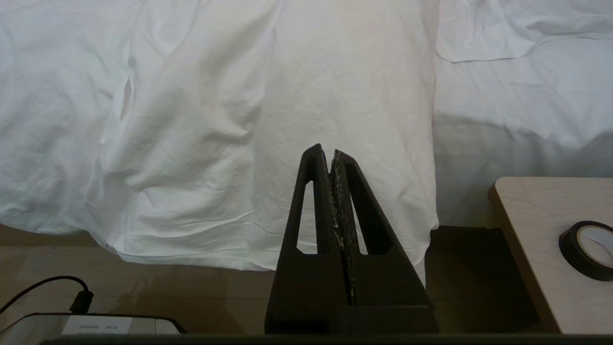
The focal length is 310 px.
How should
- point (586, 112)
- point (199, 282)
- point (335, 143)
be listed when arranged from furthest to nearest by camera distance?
point (199, 282), point (586, 112), point (335, 143)

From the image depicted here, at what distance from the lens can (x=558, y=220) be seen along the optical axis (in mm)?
337

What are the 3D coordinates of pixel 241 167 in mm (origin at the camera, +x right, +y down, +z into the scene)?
(-67, -7, 311)

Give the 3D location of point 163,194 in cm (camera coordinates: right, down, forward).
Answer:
(-15.3, 2.1, 32.7)

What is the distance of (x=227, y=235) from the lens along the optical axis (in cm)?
35.3

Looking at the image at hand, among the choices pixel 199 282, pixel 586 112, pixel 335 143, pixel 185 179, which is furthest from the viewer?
pixel 199 282

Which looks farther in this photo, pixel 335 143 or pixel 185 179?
pixel 185 179

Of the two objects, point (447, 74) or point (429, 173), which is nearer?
point (429, 173)

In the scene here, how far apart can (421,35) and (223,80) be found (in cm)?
19.3

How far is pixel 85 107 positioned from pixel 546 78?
0.546 metres

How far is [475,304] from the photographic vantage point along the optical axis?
29.49 inches

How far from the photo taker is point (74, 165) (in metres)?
0.357

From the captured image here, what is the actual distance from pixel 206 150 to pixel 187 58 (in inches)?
3.35

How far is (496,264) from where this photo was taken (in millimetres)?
806

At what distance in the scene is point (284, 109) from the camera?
27.4 centimetres

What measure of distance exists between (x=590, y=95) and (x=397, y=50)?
0.284 metres

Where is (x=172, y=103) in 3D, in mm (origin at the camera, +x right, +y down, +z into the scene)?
(-125, -65, 283)

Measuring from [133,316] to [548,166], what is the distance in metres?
0.649

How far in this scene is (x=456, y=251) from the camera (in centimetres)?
83.0

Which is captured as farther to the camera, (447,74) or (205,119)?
(447,74)

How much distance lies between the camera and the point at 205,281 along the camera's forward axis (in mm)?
776

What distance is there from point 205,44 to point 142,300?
699mm

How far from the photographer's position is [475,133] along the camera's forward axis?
1.257 feet
